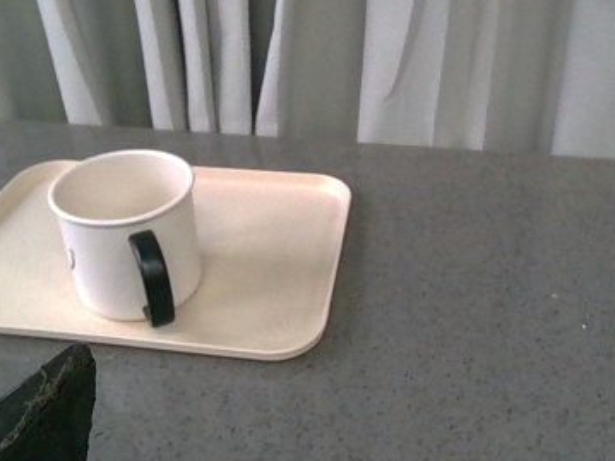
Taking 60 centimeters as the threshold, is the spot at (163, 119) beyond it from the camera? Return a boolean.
true

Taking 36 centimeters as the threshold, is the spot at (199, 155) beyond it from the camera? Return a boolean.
true

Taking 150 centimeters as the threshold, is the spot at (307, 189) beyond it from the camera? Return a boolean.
false

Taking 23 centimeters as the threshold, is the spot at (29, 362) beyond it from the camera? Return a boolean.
true

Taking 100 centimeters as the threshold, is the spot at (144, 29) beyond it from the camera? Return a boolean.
false

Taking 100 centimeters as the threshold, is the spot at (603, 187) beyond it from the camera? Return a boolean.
false

